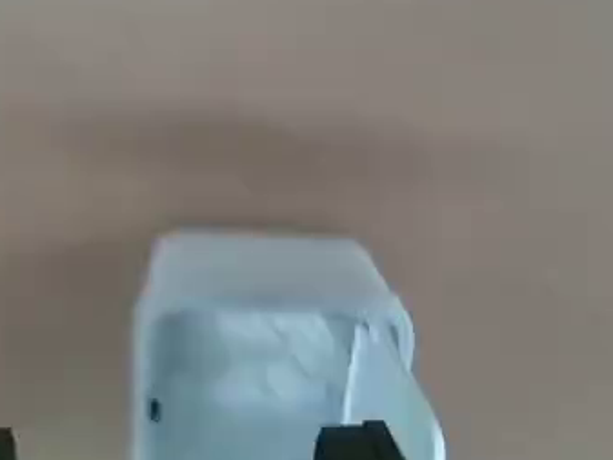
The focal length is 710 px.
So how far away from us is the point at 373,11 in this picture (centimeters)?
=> 43.8
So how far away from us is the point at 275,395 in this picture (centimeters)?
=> 51.3
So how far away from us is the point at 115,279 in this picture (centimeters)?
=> 47.6
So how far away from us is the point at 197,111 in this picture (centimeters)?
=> 44.4
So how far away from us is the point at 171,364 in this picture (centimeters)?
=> 49.3
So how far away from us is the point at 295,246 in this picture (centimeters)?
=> 45.5
